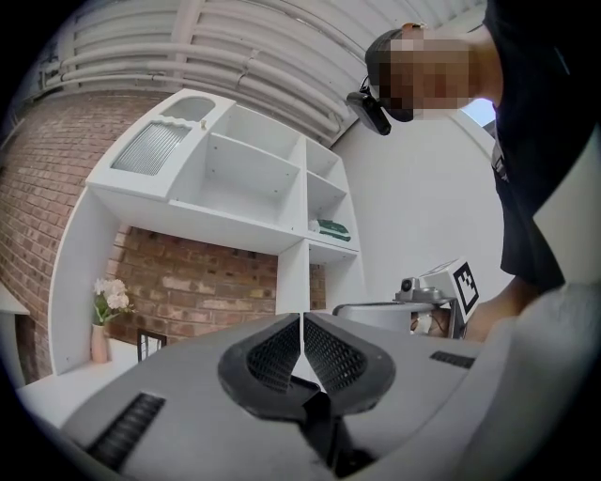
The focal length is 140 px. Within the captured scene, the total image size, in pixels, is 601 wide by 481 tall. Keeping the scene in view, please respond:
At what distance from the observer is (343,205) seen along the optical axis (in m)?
0.73

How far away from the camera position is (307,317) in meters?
0.11

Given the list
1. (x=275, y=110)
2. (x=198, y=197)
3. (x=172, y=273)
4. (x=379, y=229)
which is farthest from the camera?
(x=275, y=110)

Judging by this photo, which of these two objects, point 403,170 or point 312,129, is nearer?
point 403,170

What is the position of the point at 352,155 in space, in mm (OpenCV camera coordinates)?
(505, -867, 1268)

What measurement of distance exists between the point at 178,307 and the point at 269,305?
389 mm

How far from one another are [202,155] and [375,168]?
3.907 feet

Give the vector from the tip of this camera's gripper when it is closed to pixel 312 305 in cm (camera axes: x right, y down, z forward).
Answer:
(4.5, 30.7, 63.8)

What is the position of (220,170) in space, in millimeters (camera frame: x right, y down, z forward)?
(-373, -320, 552)

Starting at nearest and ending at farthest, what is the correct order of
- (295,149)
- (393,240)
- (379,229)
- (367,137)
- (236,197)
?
(236,197) → (295,149) → (393,240) → (379,229) → (367,137)

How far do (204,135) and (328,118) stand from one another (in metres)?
1.36

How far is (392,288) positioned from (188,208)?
103.8 cm

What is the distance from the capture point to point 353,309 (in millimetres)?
117

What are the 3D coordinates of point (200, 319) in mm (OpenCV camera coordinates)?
(-404, 312, 448)

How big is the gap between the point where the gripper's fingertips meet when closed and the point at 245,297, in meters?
0.57

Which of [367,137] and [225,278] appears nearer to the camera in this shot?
[225,278]

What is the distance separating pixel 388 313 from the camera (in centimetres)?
11.0

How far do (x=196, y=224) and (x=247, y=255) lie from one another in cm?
30.7

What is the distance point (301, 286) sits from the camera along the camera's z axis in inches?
16.87

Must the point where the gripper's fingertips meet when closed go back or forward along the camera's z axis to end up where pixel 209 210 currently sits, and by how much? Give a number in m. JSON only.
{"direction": "forward", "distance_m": 0.214}

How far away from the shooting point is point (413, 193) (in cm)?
75.8

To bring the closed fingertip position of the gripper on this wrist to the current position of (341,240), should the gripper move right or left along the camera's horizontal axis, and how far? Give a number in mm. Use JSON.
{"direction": "right", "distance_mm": 148}

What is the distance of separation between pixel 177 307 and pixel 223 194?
1.722 feet

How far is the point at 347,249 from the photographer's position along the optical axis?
1.856 feet

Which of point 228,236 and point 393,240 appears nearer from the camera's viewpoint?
point 228,236

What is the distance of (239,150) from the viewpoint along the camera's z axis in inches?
18.93

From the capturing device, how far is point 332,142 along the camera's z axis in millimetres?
1344
